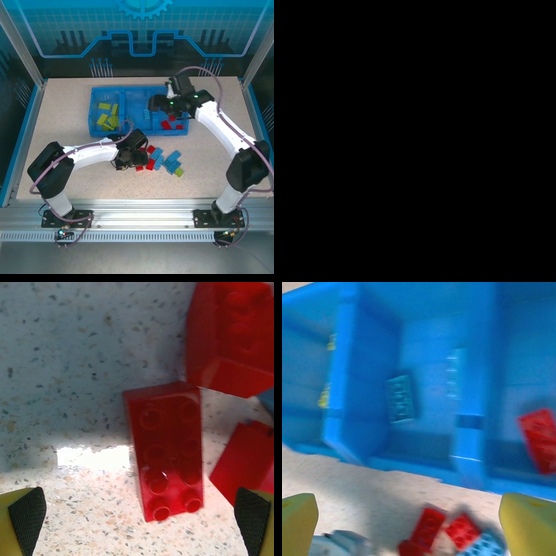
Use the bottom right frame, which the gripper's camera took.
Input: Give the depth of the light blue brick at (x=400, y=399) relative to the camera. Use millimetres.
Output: ~317 mm
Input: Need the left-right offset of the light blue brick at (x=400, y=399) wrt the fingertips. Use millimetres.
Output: left by 7 mm
